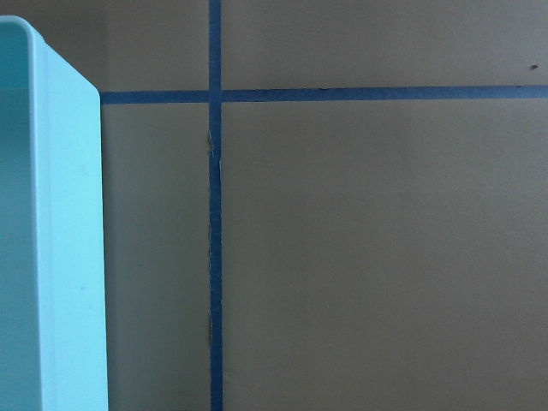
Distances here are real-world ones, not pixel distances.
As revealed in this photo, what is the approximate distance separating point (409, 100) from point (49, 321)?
302mm

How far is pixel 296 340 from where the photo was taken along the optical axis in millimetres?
328

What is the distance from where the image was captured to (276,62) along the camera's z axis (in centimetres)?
32.8

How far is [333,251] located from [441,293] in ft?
0.311

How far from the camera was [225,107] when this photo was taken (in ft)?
1.078

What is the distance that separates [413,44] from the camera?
0.325 metres

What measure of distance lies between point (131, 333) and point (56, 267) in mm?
115

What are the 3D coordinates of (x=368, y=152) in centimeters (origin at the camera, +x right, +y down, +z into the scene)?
(7.7, -4.2, 32.6)

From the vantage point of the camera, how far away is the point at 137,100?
330 mm

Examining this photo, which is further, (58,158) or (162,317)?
(162,317)

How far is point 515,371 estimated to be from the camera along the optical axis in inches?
12.77

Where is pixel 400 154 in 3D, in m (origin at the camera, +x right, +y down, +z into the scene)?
(0.103, -0.041, 0.326)

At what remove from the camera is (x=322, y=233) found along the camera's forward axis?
1.074 feet

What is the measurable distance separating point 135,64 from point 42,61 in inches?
4.24

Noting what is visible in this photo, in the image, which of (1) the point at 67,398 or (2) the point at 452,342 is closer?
(1) the point at 67,398

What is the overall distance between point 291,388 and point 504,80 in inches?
12.16

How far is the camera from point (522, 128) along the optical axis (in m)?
0.324

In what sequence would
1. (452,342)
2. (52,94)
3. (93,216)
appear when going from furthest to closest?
(452,342) → (93,216) → (52,94)

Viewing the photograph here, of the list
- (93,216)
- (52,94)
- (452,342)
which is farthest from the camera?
(452,342)

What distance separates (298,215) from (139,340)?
0.168 meters

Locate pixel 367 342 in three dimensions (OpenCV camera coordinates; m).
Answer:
(0.076, 0.114, 0.327)

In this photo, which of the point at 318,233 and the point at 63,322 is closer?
the point at 63,322

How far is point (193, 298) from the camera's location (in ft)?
1.080
